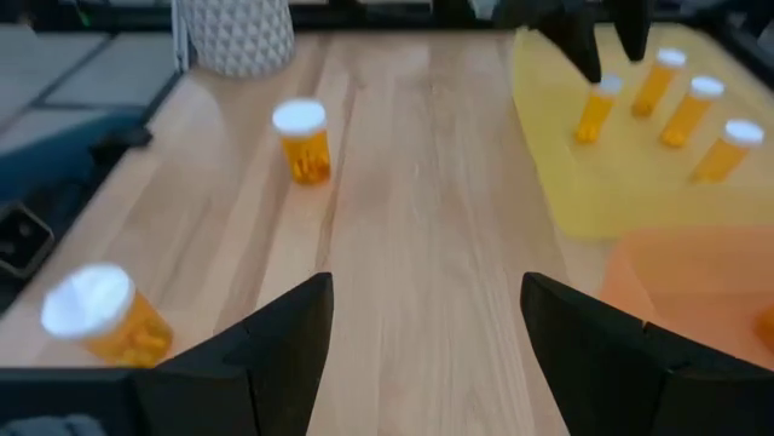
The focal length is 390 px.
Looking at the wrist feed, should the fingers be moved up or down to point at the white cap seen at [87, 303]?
Needs to go down.
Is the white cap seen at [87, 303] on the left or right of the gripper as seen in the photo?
Pretty sure it's left.
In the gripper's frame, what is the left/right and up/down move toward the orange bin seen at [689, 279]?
You'd move 20.2 cm right and 7.9 cm down.
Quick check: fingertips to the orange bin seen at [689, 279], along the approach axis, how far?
Around 14.6 cm forward.
